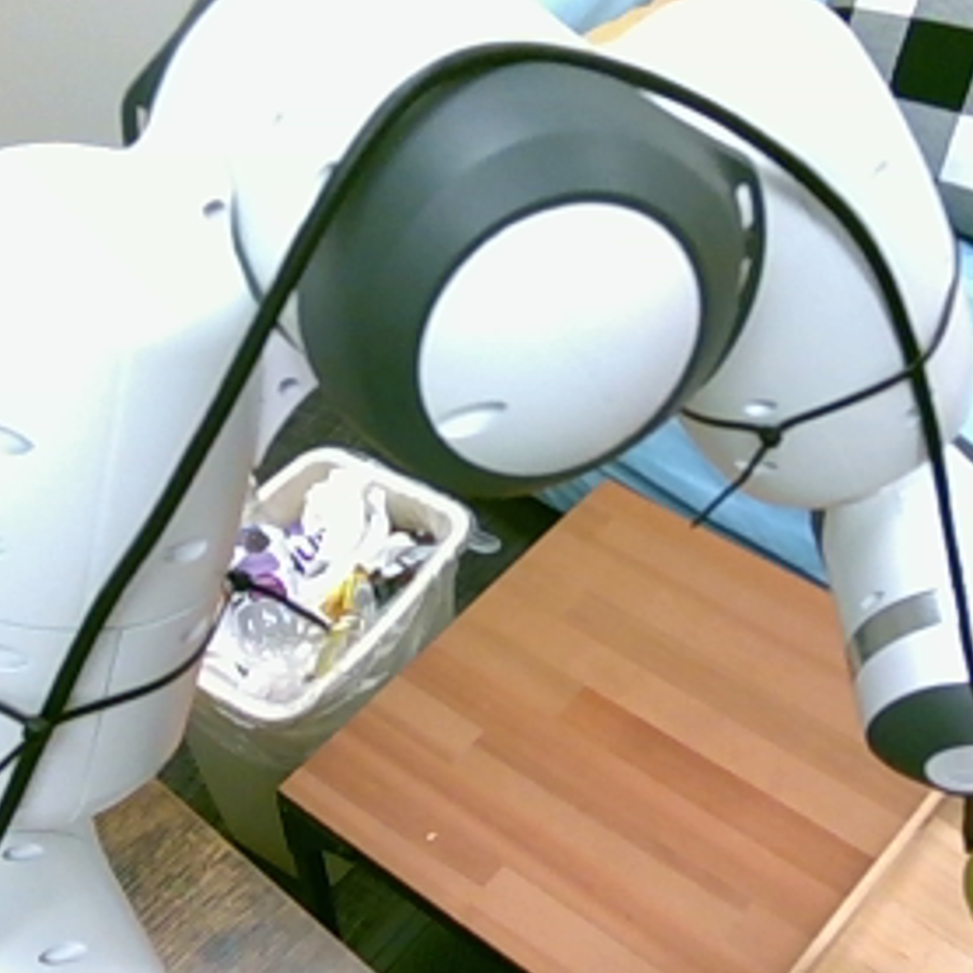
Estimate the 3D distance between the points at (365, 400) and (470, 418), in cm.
2.8
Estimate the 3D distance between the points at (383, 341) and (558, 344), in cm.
4.0
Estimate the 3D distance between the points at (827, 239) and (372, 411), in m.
0.154
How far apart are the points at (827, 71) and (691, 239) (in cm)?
10.4
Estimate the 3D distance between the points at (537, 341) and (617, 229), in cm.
3.1
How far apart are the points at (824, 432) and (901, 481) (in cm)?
4.7
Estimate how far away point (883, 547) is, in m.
0.667
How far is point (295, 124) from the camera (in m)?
0.357
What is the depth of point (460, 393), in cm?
32.2
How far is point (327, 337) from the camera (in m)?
0.342
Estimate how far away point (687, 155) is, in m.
0.334
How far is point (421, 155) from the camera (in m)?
0.316
